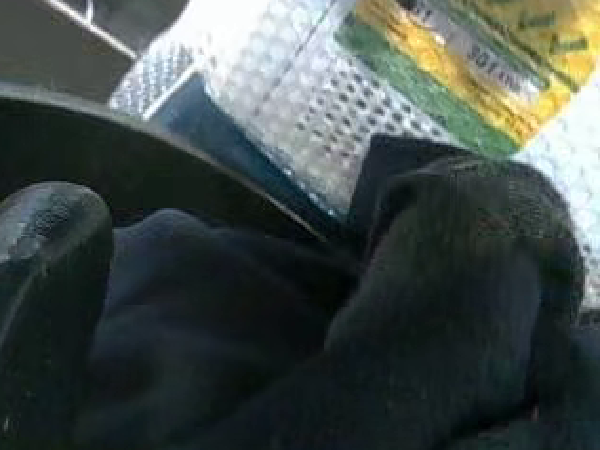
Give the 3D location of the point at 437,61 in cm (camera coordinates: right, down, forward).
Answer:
(5.0, -5.9, 27.8)

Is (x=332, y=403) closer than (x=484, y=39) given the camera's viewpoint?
Yes

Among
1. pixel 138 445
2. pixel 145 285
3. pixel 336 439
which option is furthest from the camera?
pixel 145 285

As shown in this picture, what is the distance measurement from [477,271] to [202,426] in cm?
5.6

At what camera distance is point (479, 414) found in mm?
119

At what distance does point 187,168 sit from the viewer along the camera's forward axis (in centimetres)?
31.7

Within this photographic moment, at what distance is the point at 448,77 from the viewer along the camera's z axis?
0.279 meters

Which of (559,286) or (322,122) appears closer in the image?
(559,286)

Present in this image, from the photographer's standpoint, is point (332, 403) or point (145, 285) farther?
point (145, 285)

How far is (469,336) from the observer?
4.95 inches

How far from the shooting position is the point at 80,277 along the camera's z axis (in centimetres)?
8.8

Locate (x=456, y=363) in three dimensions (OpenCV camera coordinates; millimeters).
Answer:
(24, 21, 123)

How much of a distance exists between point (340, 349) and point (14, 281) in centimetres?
7.2

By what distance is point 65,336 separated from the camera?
82mm

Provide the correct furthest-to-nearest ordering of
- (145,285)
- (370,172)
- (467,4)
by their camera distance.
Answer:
(370,172) > (467,4) > (145,285)

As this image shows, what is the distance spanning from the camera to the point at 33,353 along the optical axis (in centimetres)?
7.3

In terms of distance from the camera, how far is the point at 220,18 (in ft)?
1.095

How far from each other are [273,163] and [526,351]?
0.222m

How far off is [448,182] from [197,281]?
0.222ft

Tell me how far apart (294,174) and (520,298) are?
0.688 feet

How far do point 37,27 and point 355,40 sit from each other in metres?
0.235

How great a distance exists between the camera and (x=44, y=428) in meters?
0.077

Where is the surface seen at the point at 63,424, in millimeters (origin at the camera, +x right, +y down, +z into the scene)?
(-25, 21, 82)
